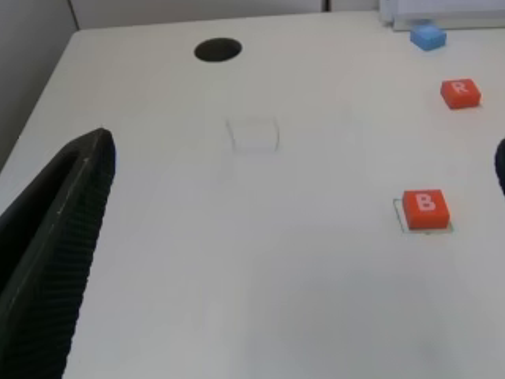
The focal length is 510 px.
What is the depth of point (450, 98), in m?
0.51
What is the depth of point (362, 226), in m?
0.41
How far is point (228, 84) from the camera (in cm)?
56.9
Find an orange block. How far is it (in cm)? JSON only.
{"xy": [426, 213], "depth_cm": 39.4}
